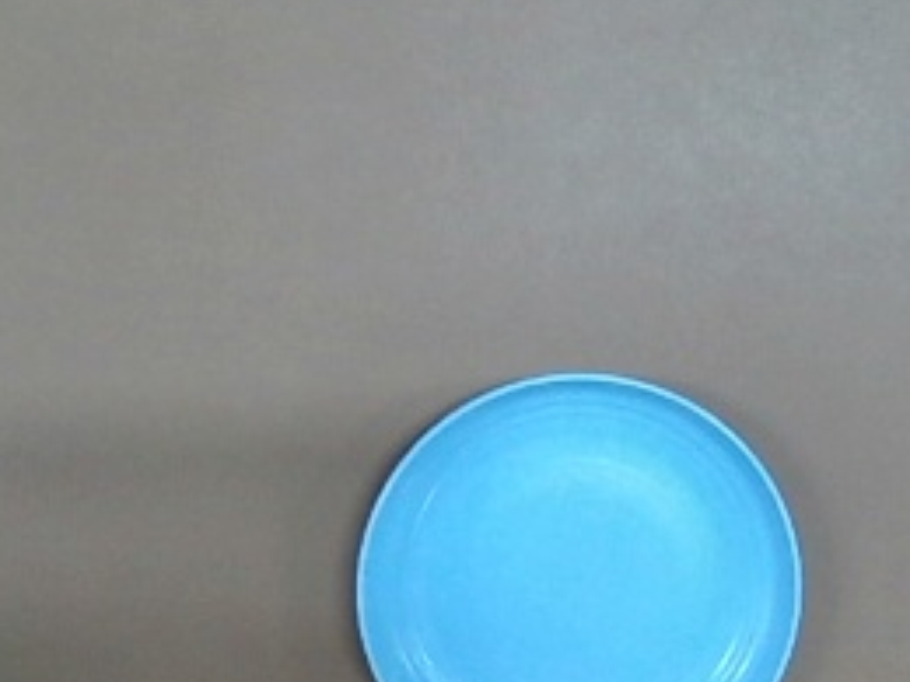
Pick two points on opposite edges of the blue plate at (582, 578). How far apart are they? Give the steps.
Real size ~ 19.7 cm
Edges: (358, 589), (799, 589)
Apparent size = 799 - 358 = 441 px
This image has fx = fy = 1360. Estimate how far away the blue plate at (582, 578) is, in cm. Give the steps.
Depth = focal length * real size / apparent size = 1360 * 19.7 / 441 = 60.8 cm
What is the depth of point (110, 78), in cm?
58.0
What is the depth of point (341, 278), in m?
0.597
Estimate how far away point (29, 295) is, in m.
0.597
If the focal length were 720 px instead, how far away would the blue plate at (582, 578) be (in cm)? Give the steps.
Depth = focal length * real size / apparent size = 720 * 19.7 / 441 = 32.2 cm
